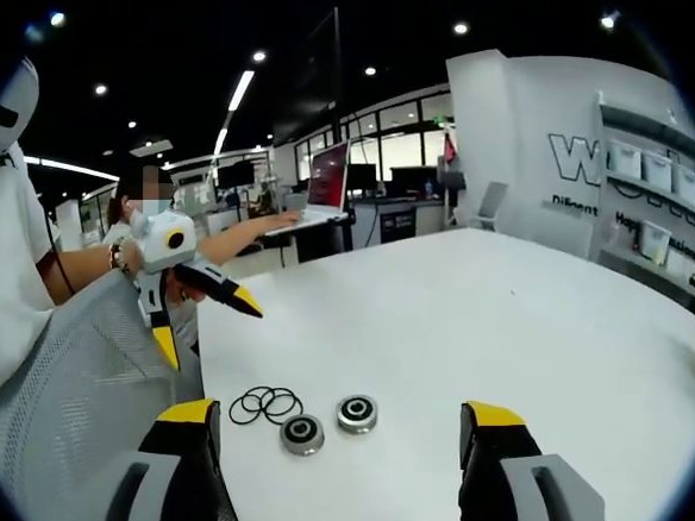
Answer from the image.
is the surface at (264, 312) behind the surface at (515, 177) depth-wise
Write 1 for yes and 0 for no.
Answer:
0
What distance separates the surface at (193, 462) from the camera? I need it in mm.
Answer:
Around 66 millimeters
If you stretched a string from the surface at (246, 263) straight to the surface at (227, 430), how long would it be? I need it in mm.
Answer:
Around 3166 millimeters
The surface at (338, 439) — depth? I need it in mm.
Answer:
Around 200 millimeters
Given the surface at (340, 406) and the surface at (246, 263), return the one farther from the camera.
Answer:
The surface at (246, 263)
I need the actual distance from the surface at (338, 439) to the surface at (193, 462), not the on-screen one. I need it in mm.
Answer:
Around 171 millimeters
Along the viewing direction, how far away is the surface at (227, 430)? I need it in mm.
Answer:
Around 202 millimeters
